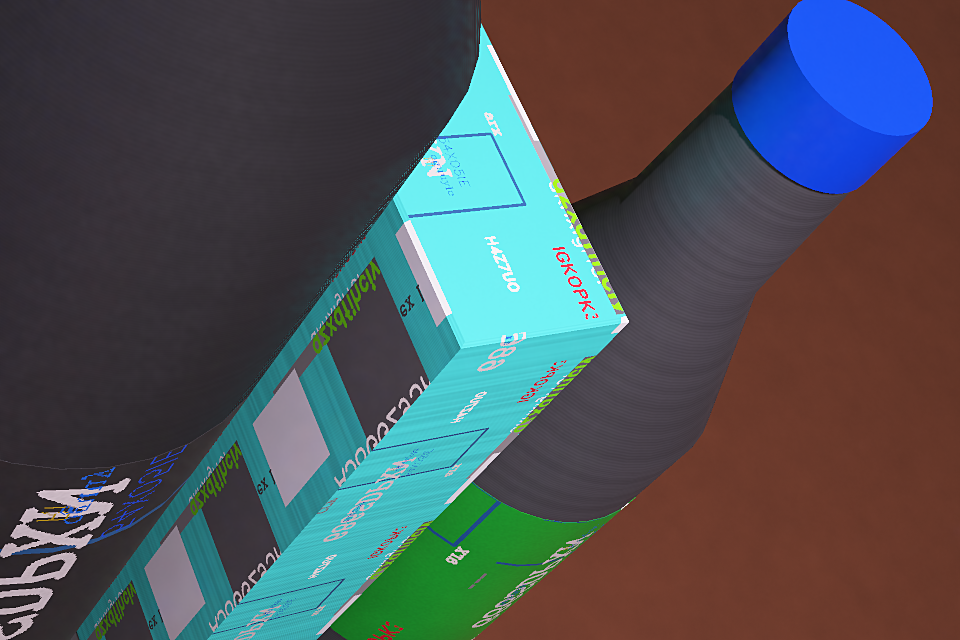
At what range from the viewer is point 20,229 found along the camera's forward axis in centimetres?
23.7

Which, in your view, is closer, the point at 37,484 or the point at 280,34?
the point at 280,34

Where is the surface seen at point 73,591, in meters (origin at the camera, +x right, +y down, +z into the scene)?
(-0.075, 0.050, 0.336)

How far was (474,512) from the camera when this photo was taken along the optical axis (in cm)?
37.9

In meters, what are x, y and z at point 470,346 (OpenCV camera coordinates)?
(-0.002, 0.004, 0.297)

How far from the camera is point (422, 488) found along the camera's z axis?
352mm

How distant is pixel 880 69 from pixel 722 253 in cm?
4.3

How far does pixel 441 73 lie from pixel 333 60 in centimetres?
2.3

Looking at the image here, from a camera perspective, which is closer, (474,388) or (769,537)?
(474,388)

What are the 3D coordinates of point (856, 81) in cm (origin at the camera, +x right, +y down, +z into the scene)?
(6.3, -4.0, 30.6)

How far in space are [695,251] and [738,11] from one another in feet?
6.60

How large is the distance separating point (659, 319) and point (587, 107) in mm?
1731

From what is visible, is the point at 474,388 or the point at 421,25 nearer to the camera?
the point at 421,25

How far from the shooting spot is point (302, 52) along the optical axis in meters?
0.22

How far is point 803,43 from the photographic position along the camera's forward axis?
30.5 centimetres

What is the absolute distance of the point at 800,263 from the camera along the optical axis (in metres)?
2.08

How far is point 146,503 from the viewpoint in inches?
12.34

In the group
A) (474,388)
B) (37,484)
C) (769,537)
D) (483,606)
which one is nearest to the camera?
(37,484)

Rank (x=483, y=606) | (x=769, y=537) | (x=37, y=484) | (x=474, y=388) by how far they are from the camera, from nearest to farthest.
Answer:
(x=37, y=484) < (x=474, y=388) < (x=483, y=606) < (x=769, y=537)

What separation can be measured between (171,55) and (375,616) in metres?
0.22

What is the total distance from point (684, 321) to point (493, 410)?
4.1 centimetres

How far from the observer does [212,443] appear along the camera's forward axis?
1.041 feet

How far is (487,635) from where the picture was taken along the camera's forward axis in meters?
1.61
